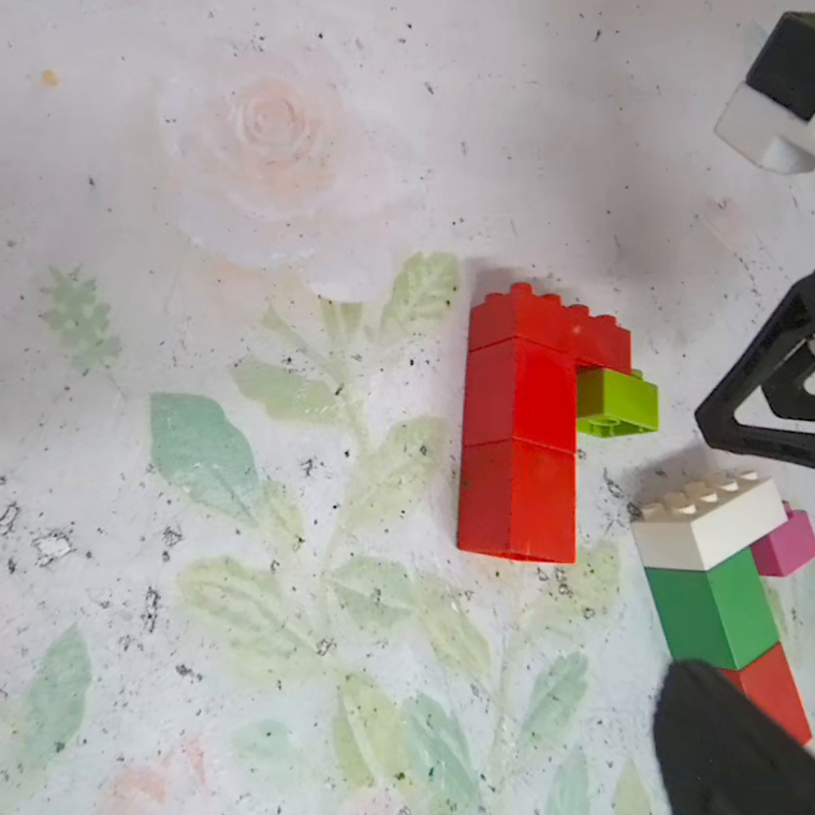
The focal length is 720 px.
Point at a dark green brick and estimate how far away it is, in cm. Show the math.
Location: (715, 606)
Opposite edges: (663, 628), (766, 597)
Span in pixels = √((766 − 663)² + (628 − 597)²) = 108 px
Physical span ≈ 4.4 cm
Distance = focal length × physical span / span in pixels = 720 × 4.4 / 108 = 29.3 cm
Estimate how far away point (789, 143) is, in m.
0.254
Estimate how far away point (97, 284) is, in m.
0.252
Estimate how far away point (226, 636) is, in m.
0.241
